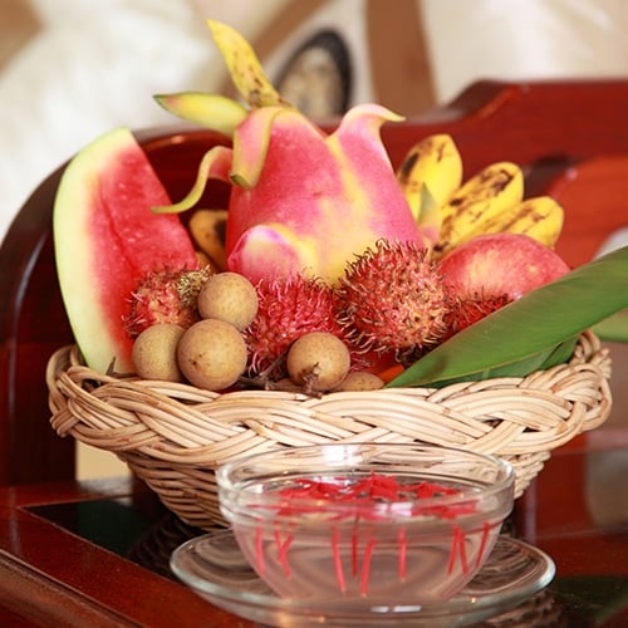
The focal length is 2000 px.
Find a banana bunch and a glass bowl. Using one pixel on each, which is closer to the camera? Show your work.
Banana bunch: at (472, 197), depth ≈ 103.8 cm
Glass bowl: at (366, 519), depth ≈ 72.3 cm
Depths: 72.3 < 103.8
Answer: glass bowl
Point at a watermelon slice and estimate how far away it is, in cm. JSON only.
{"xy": [111, 243], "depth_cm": 97.7}
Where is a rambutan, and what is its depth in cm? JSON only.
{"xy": [393, 300], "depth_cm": 85.7}
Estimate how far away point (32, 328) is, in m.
1.096
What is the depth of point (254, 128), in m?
0.936
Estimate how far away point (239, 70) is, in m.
0.999
